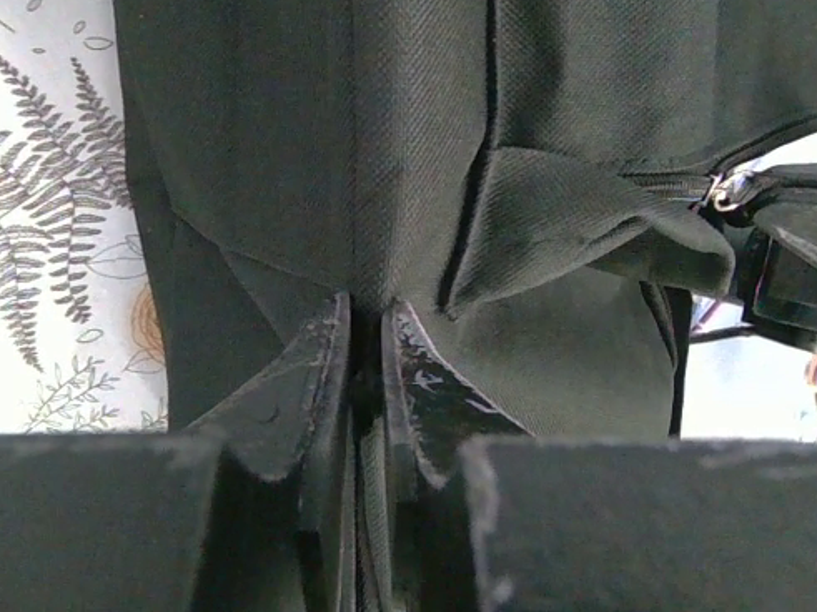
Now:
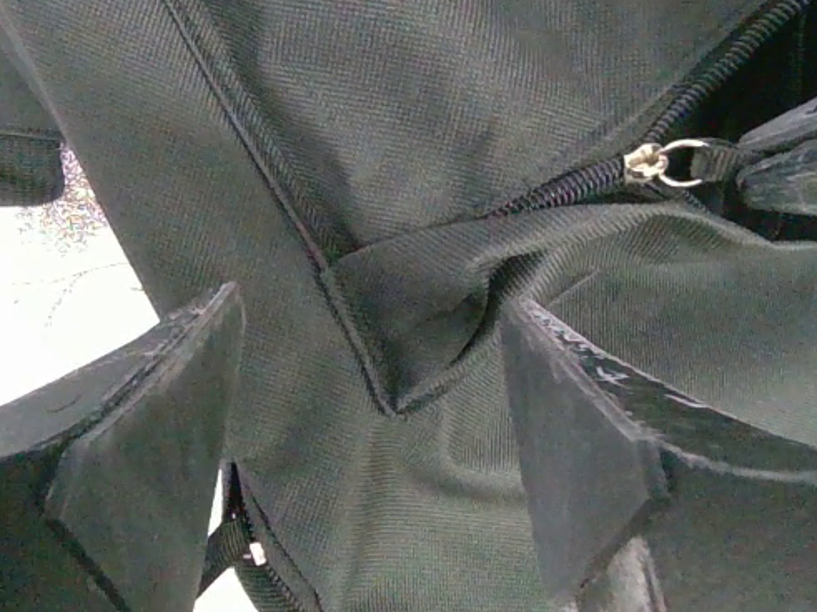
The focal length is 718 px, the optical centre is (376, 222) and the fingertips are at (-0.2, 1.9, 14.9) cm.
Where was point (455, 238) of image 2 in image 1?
[598, 180]
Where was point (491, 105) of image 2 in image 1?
[669, 100]
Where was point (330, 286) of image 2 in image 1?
[490, 166]
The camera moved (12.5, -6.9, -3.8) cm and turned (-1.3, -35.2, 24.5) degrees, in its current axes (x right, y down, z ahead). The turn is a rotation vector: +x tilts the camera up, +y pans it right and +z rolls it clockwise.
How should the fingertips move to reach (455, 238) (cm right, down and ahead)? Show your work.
In image 1: (598, 180)
Lens distortion: small
Without the rotation = (598, 180) rotated by (1.3, 35.2, -24.5) degrees = (1210, -128)
Shift in x = 1210 - 455 = 755 px
Pixels from centre = 1210 - 376 = 834 px
Depth = (focal length * move right - pixels from centre * move ahead) / shift = (718 * 12.5 - 834 * (-3.8)) / 755 = (8975 - (-3169.2)) / 755 = 12144.2 / 755 = 16.1 cm
Right of the camera = (x - centre x) * depth / focal length = (455 - 376) * 16.1 / 718 = 1.8 cm
Down from the camera = (y - centre y) * depth / focal length = (238 - 222) * 16.1 / 718 = 0.4 cm
From the fingertips = (right, down, depth) - fingertips = (1.8, 0.4, 16.1) - (-0.2, 1.9, 14.9) = (2.0, -1.5, 1.2) cm
Between the fingers? no
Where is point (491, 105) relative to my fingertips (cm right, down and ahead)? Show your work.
In image 1: (669, 100)
Lens distortion: small
Without the rotation = (669, 100) rotated by (1.3, 35.2, -24.5) degrees = (1304, -318)
Shift in x = 1304 - 491 = 813 px
Pixels from centre = 1304 - 376 = 928 px
Depth = (focal length * move right - pixels from centre * move ahead) / shift = (718 * 12.5 - 928 * (-3.8)) / 813 = (8975 - (-3526.4)) / 813 = 12501.4 / 813 = 15.4 cm
Right of the camera = (x - centre x) * depth / focal length = (491 - 376) * 15.4 / 718 = 2.5 cm
Down from the camera = (y - centre y) * depth / focal length = (105 - 222) * 15.4 / 718 = -2.5 cm
From the fingertips = (right, down, depth) - fingertips = (2.5, -2.5, 15.4) - (-0.2, 1.9, 14.9) = (2.7, -4.4, 0.5) cm
Between the fingers? no
